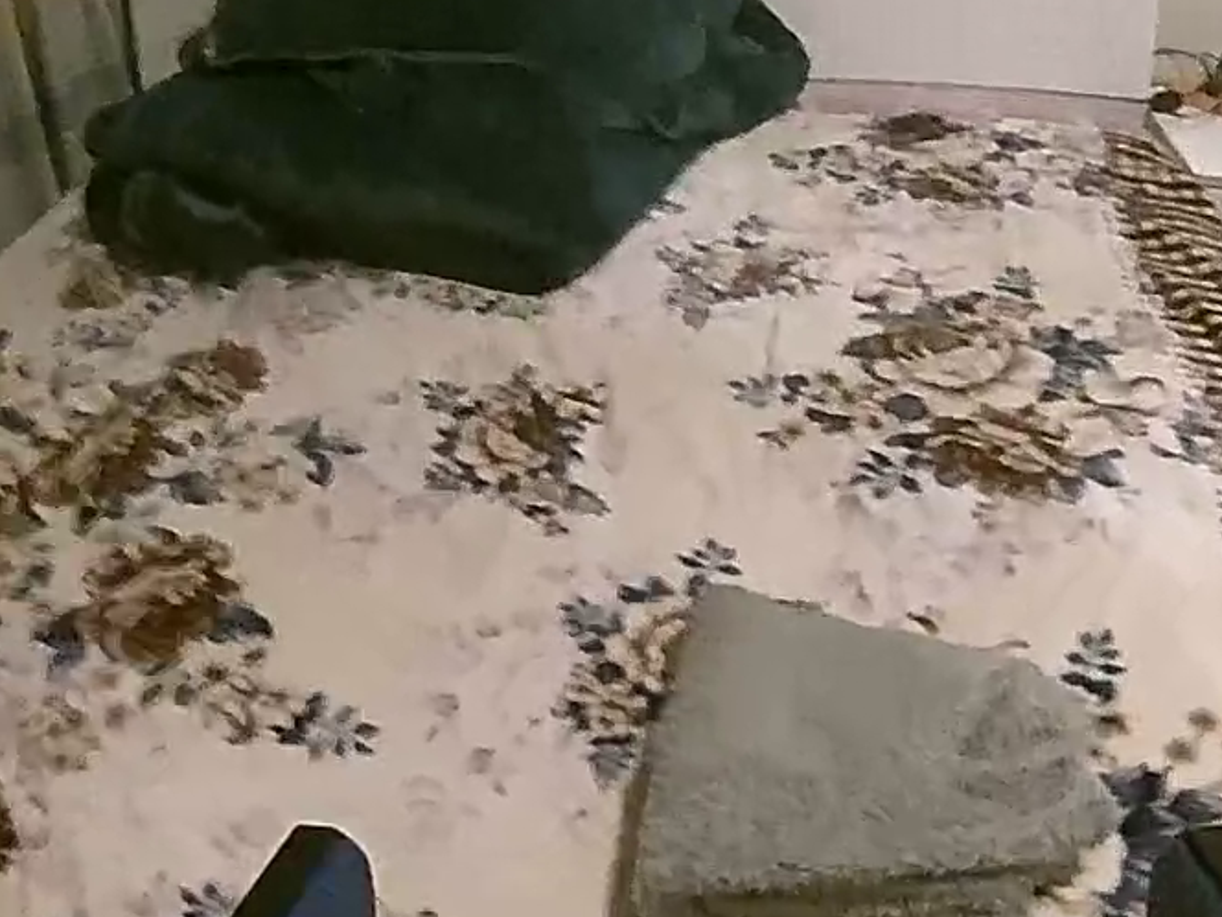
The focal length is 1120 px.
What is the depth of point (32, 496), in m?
1.002
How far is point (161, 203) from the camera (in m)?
1.261
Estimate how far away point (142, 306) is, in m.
1.251
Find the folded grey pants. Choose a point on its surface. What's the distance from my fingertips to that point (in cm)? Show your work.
Where the fingertips would meet: pixel (748, 808), depth ≈ 13.1 cm
Folded grey pants: pixel (860, 770), depth ≈ 71.2 cm
Forward = object depth - fingertip depth = 71.2 - 13.1 = 58.1 cm
Right of the fingertips ≈ 7.1 cm
Down from the fingertips ≈ 13.0 cm
Total distance = √(forward² + right² + down²) = √(58.1² + 7.1² + 13.0²) = 60.0 cm
